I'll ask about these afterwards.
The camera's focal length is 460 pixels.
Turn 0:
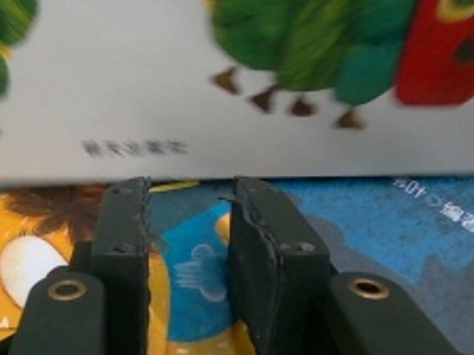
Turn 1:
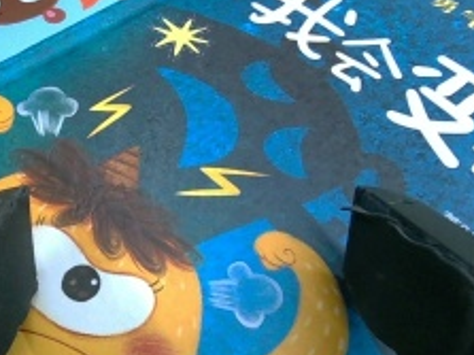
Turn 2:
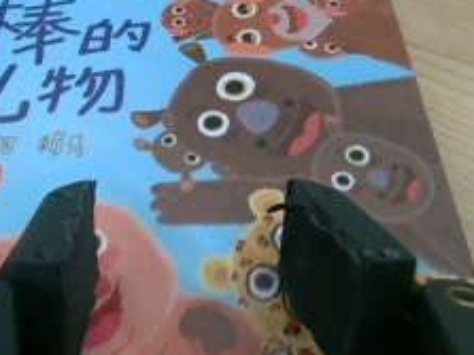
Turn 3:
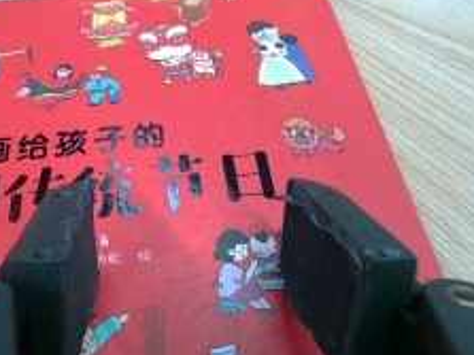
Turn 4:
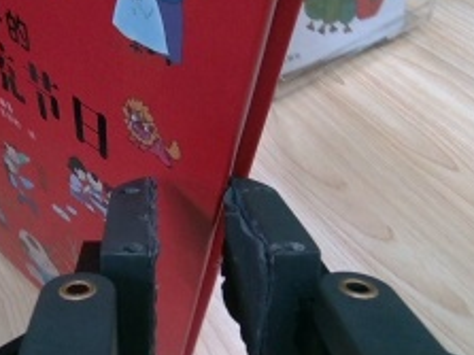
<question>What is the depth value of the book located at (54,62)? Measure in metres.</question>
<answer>0.112</answer>
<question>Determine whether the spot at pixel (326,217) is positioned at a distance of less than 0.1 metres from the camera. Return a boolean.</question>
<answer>False</answer>
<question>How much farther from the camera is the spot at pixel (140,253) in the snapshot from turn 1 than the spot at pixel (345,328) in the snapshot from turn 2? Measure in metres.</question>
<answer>0.028</answer>
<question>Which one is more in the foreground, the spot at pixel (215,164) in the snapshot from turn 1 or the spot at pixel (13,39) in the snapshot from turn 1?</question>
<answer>spot at pixel (215,164) in the snapshot from turn 1</answer>
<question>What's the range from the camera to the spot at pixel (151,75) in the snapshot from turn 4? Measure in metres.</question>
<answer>0.089</answer>
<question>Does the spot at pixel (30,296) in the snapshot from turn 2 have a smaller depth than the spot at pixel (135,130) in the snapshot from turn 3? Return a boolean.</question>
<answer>True</answer>
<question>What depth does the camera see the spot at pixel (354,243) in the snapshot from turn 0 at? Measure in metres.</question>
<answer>0.116</answer>
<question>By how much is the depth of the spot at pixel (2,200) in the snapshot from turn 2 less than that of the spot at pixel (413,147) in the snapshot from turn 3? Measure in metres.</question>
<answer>0.030</answer>
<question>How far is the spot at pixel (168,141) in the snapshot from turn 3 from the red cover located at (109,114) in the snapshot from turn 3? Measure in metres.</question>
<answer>0.021</answer>
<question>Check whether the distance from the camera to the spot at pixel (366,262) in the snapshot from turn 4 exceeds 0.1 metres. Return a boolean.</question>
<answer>True</answer>
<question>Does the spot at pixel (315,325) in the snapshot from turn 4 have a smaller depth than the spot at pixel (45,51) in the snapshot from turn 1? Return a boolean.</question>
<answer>True</answer>
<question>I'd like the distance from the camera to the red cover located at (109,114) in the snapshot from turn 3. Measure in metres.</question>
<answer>0.135</answer>
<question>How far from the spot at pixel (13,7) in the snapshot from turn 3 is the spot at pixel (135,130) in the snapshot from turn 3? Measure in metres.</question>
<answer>0.079</answer>
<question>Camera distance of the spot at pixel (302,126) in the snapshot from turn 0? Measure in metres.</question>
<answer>0.113</answer>
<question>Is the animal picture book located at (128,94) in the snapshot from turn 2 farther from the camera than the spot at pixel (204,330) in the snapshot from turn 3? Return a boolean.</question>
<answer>True</answer>
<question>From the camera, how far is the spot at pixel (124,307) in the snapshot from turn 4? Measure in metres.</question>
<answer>0.074</answer>
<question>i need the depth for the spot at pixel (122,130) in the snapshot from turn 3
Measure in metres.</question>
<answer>0.132</answer>
